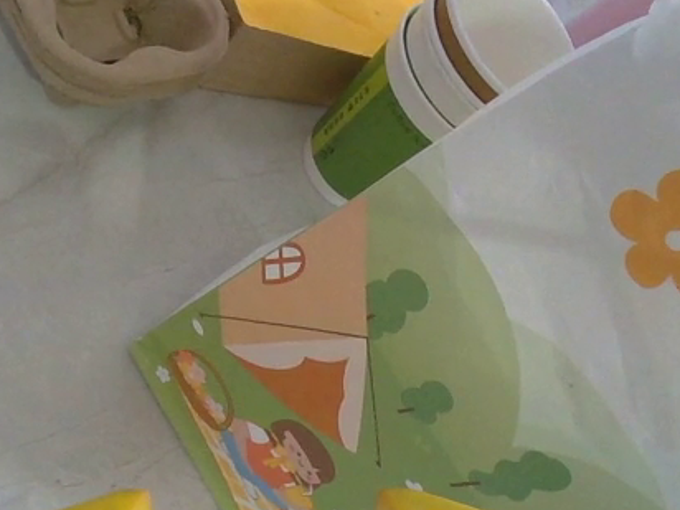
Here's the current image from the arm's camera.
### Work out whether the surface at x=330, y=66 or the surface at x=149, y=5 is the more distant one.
the surface at x=330, y=66

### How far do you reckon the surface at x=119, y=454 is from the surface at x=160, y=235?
around 4.5 in

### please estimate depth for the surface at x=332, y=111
around 15.3 in

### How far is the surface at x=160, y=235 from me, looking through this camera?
around 13.1 in

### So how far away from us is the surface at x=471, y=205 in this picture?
around 6.2 in

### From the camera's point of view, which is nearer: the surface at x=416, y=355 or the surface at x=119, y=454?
the surface at x=416, y=355

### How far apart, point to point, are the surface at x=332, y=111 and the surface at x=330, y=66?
around 1.2 in

